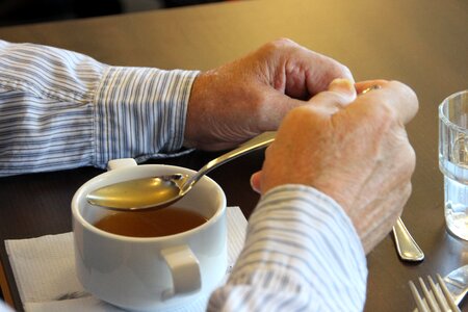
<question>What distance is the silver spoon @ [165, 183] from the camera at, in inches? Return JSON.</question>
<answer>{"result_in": 35.8}</answer>
